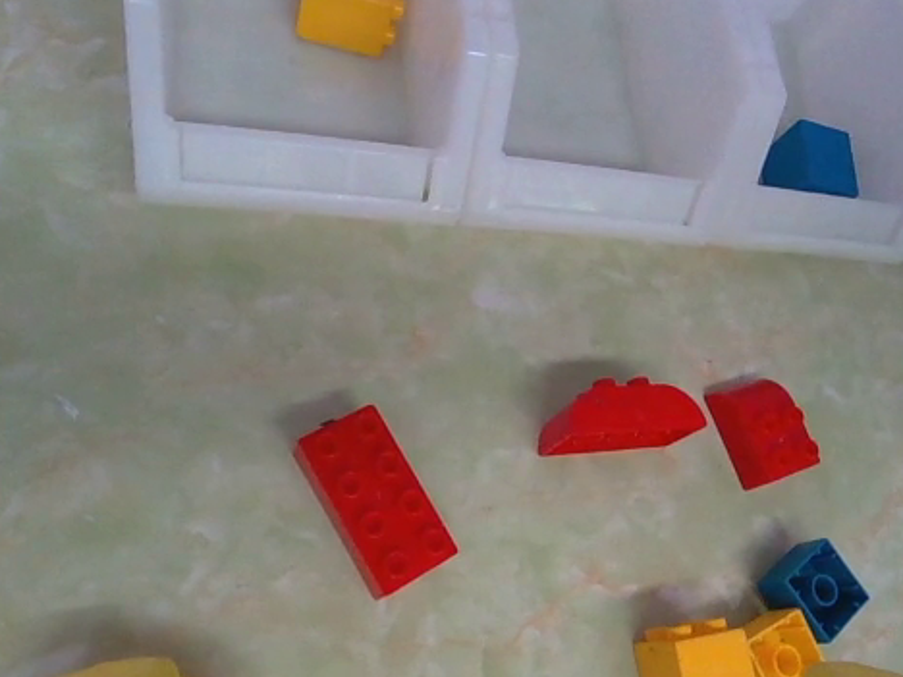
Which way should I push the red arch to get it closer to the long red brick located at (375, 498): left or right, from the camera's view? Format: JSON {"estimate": "left"}
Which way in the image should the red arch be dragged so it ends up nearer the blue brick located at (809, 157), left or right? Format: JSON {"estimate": "right"}
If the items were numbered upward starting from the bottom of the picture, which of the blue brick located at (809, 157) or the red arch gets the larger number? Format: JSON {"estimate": "the blue brick"}
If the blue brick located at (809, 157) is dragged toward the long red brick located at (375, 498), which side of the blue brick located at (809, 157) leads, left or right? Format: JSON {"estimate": "left"}
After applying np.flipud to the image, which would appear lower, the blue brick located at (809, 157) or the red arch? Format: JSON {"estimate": "the blue brick"}
